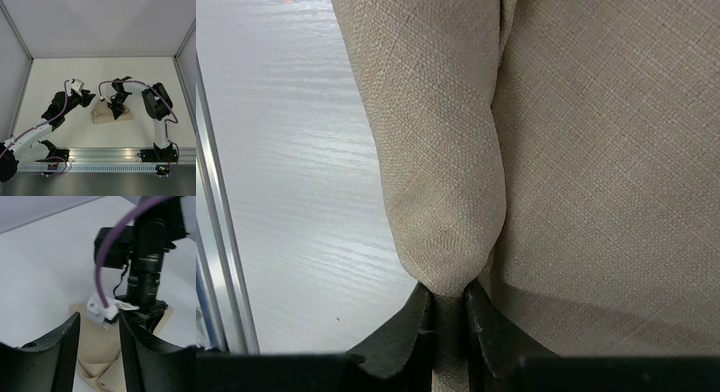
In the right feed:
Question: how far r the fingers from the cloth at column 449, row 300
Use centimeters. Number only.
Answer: 1.8

